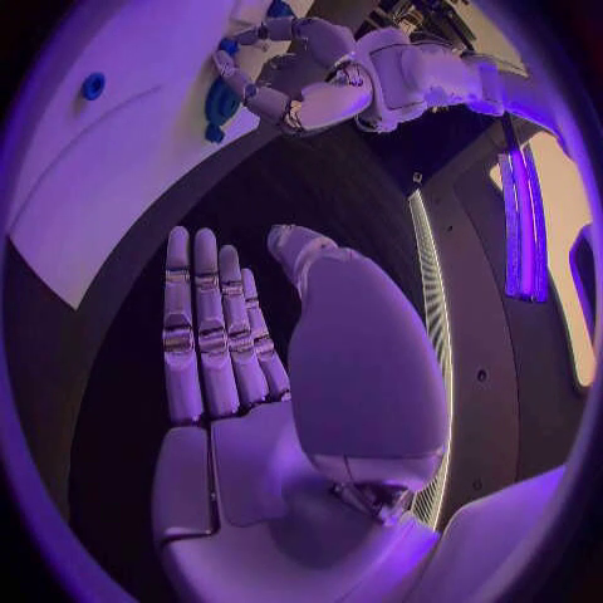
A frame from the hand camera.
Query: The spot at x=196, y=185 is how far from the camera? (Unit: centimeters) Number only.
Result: 23.4
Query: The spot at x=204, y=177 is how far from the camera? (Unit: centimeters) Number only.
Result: 24.4
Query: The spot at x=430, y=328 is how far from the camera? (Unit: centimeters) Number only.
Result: 158.1
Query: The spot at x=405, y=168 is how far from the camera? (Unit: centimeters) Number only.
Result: 211.5
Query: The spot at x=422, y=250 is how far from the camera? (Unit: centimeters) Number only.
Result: 197.4
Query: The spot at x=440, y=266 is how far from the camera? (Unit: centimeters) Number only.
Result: 165.8
